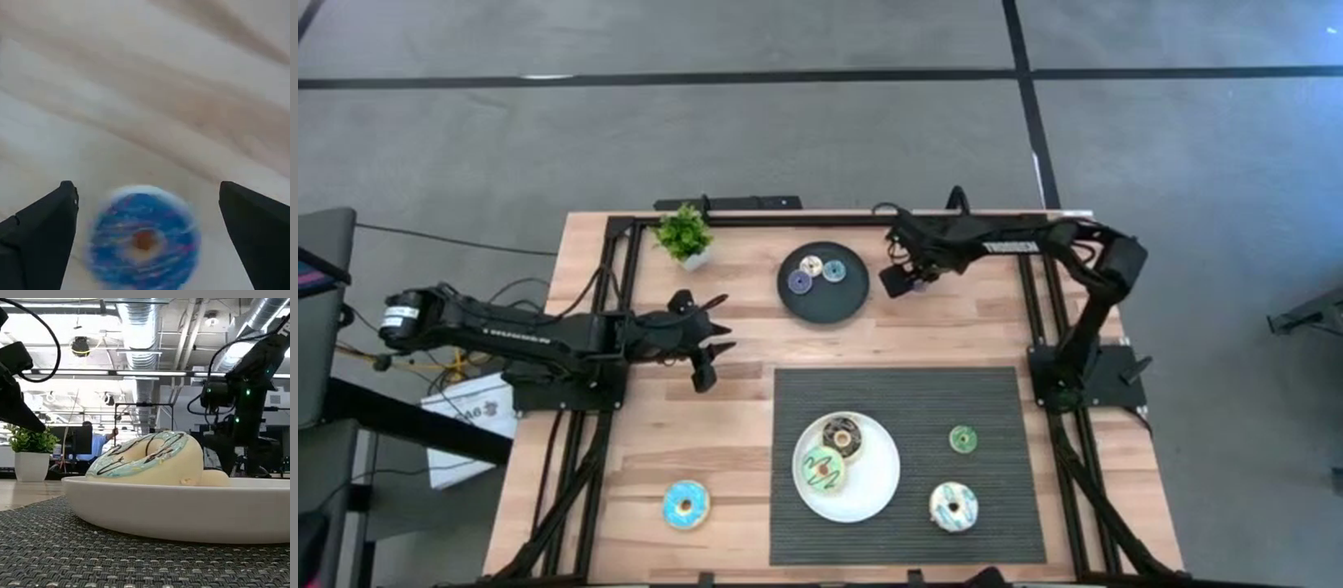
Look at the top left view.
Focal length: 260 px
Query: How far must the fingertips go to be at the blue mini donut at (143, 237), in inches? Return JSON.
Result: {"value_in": 0.7}
